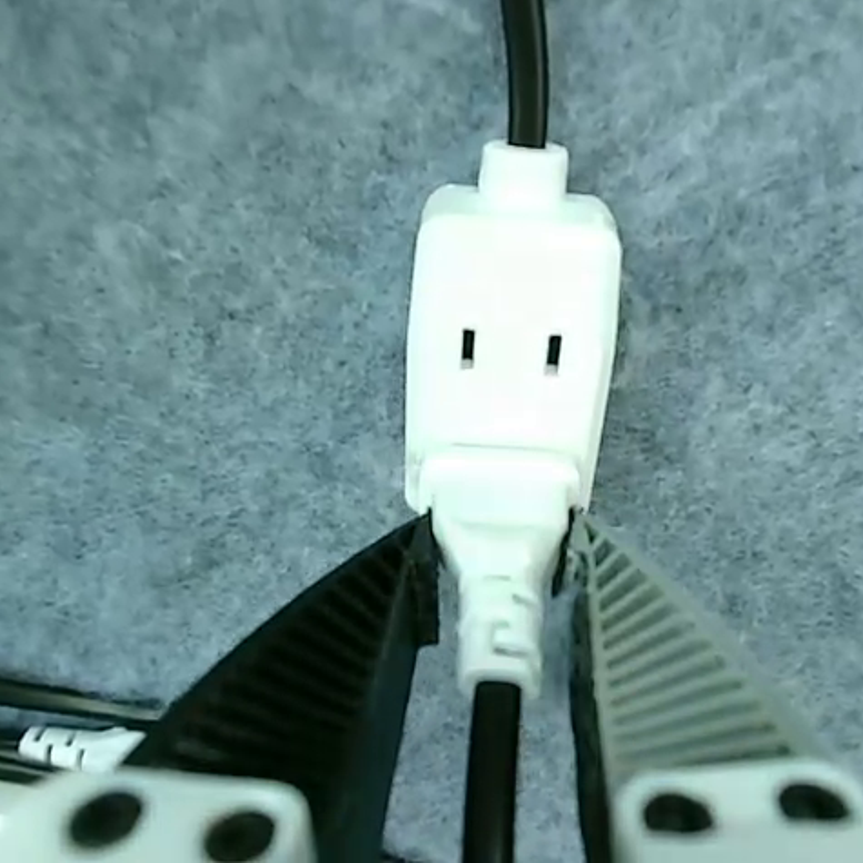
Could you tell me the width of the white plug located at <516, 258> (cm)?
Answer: 3.3 centimeters
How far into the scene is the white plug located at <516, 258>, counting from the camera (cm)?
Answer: 12.7 centimeters
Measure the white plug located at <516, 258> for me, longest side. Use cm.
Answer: 7.9 centimeters
